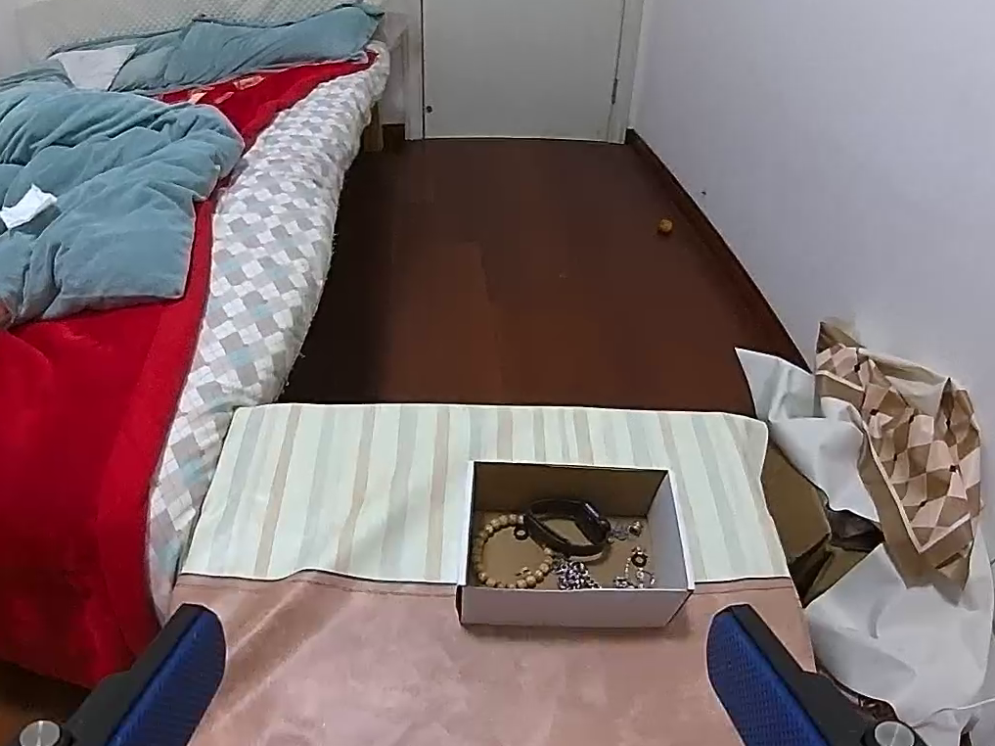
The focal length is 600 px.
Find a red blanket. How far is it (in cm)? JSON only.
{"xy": [4, 540], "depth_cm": 47.5}
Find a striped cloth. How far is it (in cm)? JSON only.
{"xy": [362, 492], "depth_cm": 56.9}
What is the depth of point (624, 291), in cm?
155.9
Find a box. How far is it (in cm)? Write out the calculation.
Pixel: (498, 488)
Edges: (573, 628), (576, 466)
Apparent span = √((576 - 573)² + (628 - 466)²) = 162 px
Physical span ≈ 13.8 cm
Depth = focal length · physical span / apparent span = 600 · 13.8 / 162 = 51.1 cm
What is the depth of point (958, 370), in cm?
76.1
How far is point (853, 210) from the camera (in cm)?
100.1
